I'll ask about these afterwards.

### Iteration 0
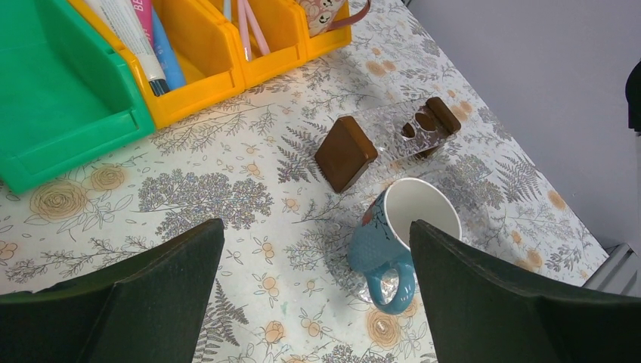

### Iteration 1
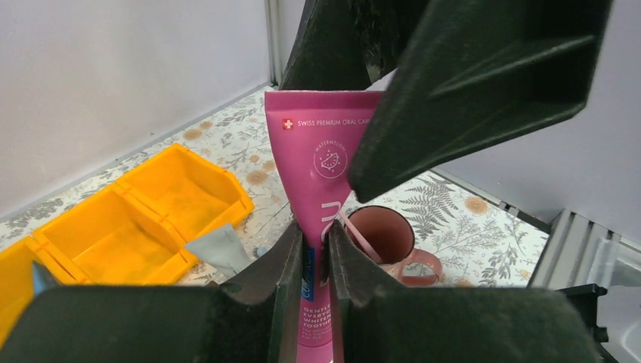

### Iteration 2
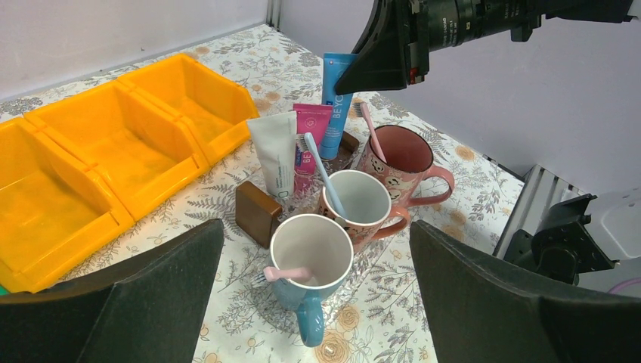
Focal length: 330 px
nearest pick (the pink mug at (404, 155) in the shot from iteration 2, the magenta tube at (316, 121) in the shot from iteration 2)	magenta tube
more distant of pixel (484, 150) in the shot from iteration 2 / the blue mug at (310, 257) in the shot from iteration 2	pixel (484, 150) in the shot from iteration 2
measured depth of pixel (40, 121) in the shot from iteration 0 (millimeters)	306
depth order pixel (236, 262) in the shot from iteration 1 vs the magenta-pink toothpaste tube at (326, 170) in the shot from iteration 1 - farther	pixel (236, 262) in the shot from iteration 1
